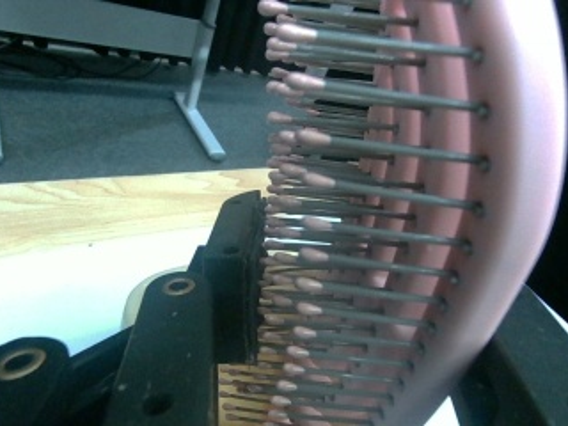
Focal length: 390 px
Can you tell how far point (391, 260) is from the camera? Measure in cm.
6.9 cm
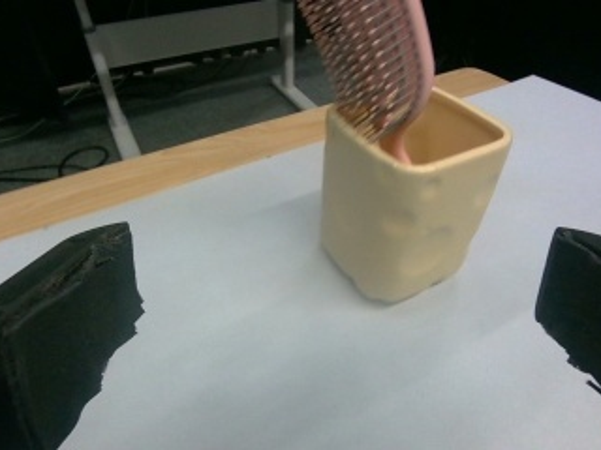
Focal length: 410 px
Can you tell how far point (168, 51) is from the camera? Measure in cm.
155.5 cm
